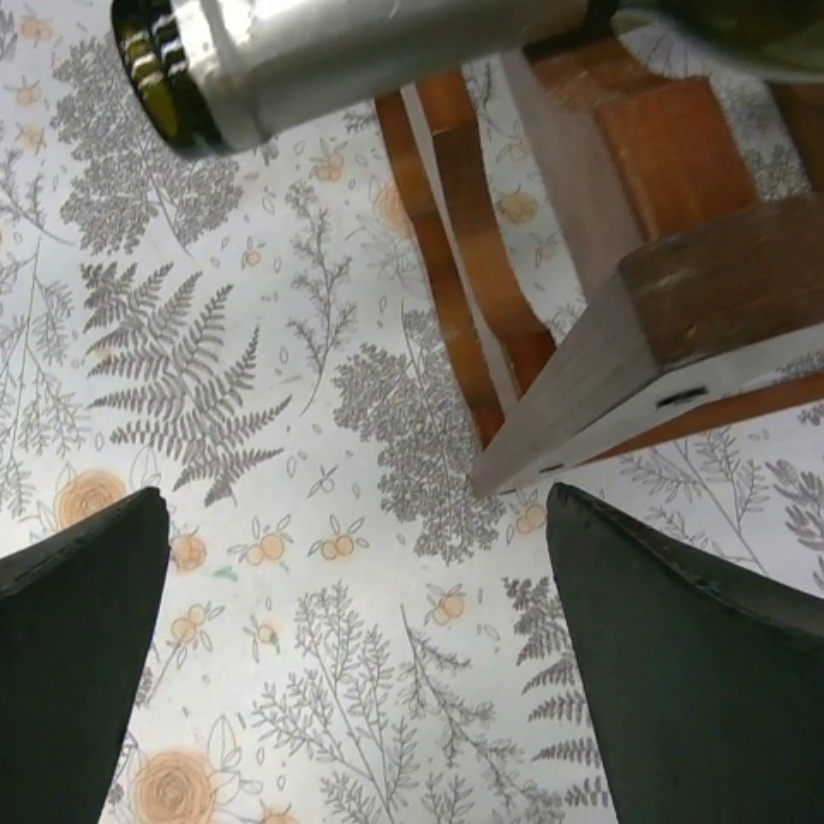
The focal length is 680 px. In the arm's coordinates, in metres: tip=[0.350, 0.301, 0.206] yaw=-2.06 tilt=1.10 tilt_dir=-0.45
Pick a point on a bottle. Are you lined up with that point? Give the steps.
Bottle: at (227, 72)
Spot straight below the gripper: (387, 547)
Offset right in the image: about -0.012 m
Offset up in the image: about 0.056 m
Image right, in the arm's axes = (cos(yaw), sin(yaw)) = (cos(-2.06), sin(-2.06)) = (-0.470, -0.883)
Image up, in the arm's axes = (-sin(yaw), cos(yaw)) = (0.883, -0.470)
Move = offset right * image right + offset up * image up = -0.012 * (-0.470, -0.883) + 0.056 * (0.883, -0.470) = (0.055, -0.016) m
Goal = tip + move = (0.350, 0.301) + (0.055, -0.016) = (0.405, 0.285) m
Distance to move = sqrt(0.055^2 + (-0.016)^2) = 0.057 m
Lined up (within 0.02 m)? 0.057 >= 0.02, so no
